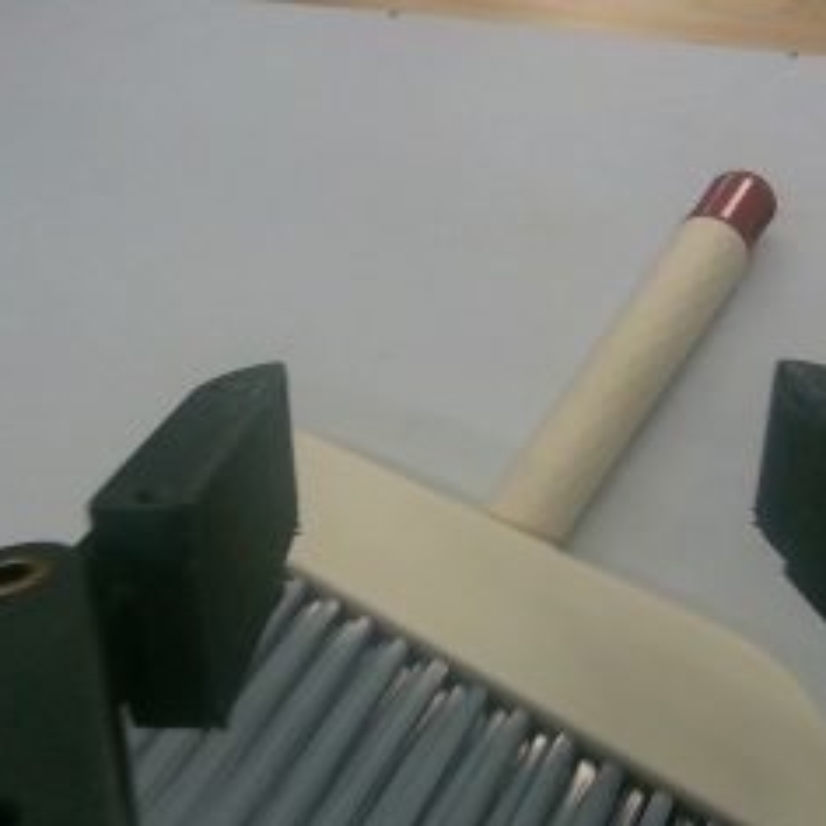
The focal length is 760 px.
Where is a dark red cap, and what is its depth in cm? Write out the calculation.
Location: (736, 201)
Edges: (712, 189), (768, 219)
Apparent size = sqrt((768 - 712)^2 + (219 - 189)^2) = 64 px
True size ≈ 1.9 cm
Depth = focal length * true size / apparent size = 760 * 1.9 / 64 = 22.6 cm
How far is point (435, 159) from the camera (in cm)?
30.1
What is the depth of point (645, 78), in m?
0.318
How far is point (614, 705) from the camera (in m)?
0.155
